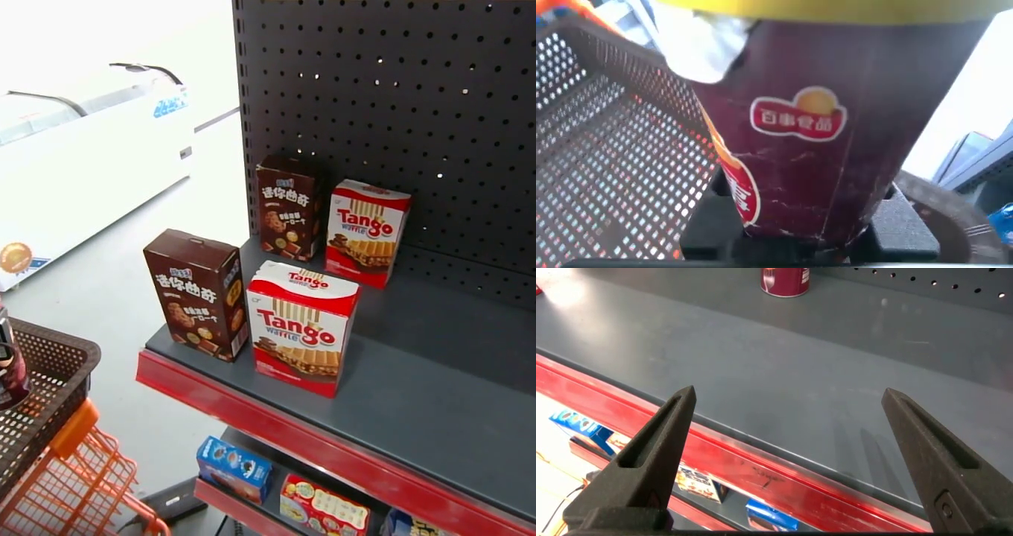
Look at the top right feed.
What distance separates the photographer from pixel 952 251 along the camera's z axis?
0.543ft

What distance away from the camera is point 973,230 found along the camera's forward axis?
0.513ft

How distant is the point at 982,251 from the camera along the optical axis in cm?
15.1
